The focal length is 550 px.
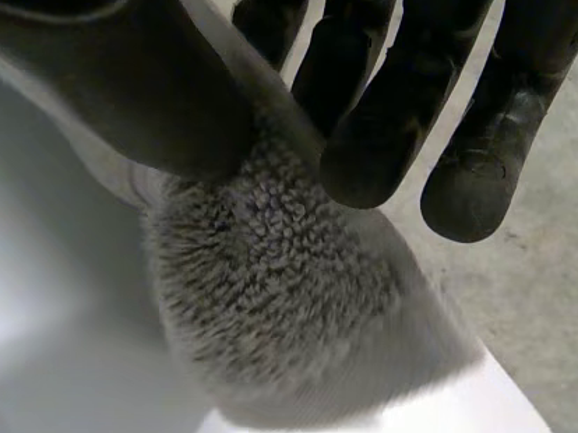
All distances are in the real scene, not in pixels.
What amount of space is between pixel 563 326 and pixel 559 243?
0.323 feet

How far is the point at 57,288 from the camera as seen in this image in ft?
0.880

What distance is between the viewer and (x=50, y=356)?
0.788 feet

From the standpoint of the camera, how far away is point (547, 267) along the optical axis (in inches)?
24.68

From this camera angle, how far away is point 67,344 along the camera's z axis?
9.88 inches

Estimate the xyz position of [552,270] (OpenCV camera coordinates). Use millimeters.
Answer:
(302, 62, 626)

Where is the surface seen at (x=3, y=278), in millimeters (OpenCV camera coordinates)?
(-131, 29, 251)

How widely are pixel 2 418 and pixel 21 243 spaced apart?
93 mm

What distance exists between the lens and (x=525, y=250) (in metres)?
0.634

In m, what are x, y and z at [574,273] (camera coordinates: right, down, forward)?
(0.323, 0.064, 0.616)

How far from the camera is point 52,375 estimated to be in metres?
0.235

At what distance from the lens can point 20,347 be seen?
0.233 meters

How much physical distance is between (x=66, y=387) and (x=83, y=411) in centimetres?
1.3

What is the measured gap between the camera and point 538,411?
65.8 centimetres

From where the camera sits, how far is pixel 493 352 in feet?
2.193

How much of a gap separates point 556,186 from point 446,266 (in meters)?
0.155
